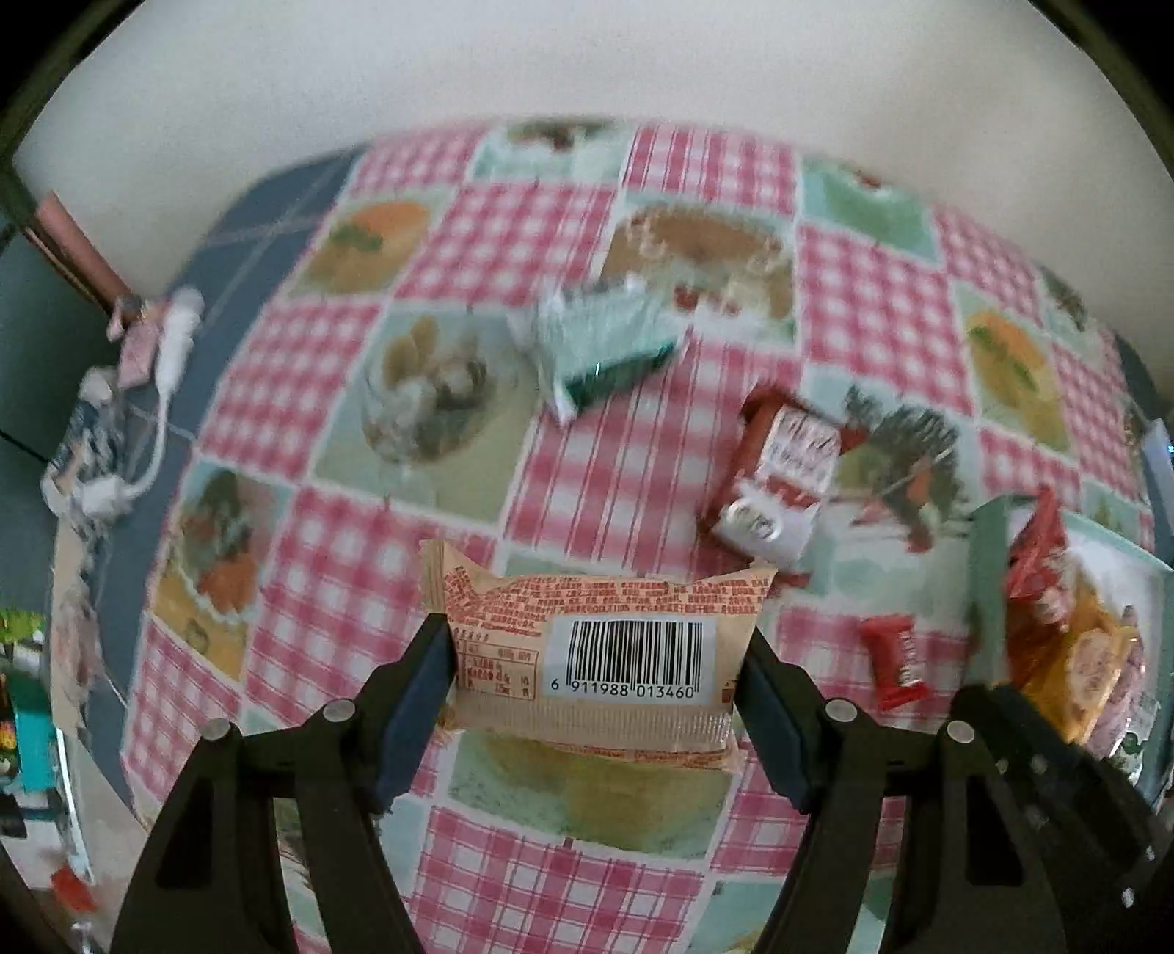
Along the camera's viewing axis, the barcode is 99 mm out.
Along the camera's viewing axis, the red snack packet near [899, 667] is 156 mm out.
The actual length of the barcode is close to 31 mm.
